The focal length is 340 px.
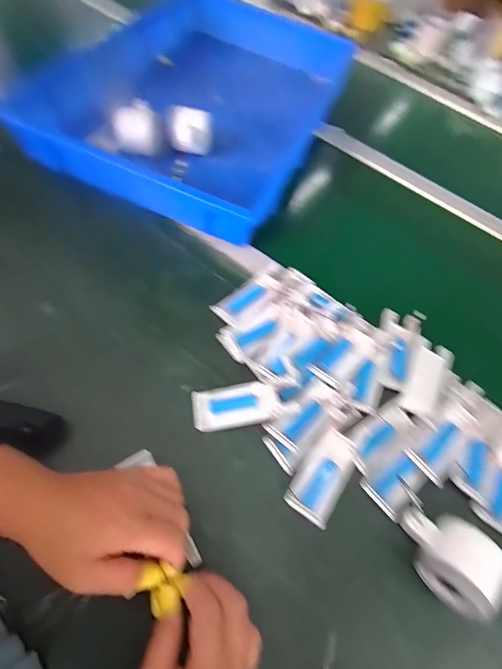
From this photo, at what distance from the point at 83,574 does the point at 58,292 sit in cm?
35.5

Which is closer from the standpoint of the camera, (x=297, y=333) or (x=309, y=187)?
(x=297, y=333)

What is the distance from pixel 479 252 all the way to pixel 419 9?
2.514ft

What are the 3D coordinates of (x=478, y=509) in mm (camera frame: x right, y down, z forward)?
(235, 180, 348)

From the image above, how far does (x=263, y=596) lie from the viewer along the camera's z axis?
0.337 m

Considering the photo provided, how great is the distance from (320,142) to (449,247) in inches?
15.12

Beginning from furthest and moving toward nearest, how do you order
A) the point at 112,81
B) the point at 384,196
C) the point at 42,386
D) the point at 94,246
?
the point at 384,196 → the point at 112,81 → the point at 94,246 → the point at 42,386

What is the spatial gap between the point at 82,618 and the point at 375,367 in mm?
359

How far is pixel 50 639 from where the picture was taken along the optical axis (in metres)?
0.258

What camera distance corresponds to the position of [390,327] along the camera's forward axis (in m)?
0.427

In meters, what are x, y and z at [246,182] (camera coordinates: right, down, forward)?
(-0.008, -0.276, 0.614)

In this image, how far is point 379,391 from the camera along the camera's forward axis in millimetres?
386

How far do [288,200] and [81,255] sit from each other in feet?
1.187

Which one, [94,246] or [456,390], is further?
[94,246]

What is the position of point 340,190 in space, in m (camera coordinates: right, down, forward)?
(0.169, -0.272, 0.638)

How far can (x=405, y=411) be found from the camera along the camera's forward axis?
381 mm

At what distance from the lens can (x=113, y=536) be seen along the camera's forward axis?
0.795 ft

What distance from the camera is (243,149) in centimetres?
59.6

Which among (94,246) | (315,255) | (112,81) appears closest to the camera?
(94,246)

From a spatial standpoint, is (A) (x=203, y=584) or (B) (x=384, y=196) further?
(B) (x=384, y=196)

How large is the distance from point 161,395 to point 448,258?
67.4cm

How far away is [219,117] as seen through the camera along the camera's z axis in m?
0.618

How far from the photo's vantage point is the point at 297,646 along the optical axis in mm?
310
